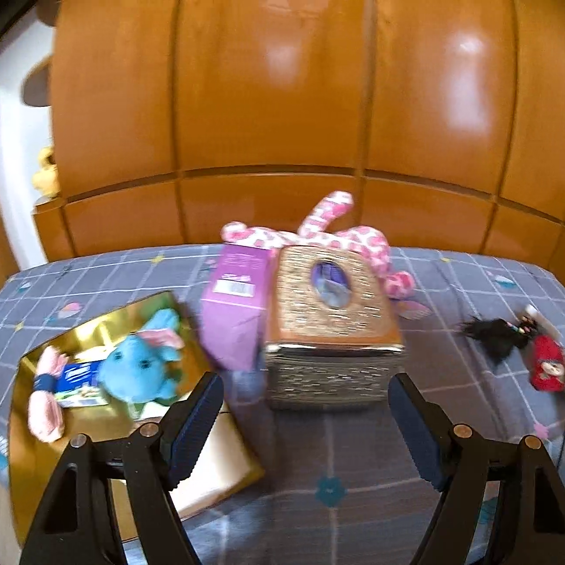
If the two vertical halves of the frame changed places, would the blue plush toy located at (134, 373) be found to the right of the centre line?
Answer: yes
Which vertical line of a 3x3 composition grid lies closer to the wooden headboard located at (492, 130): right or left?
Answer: right
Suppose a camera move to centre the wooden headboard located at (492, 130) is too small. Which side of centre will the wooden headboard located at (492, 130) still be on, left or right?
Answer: right
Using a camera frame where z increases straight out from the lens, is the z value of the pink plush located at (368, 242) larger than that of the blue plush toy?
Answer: yes
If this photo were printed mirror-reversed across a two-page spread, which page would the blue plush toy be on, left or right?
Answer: right
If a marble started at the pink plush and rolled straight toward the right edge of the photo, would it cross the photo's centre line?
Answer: no
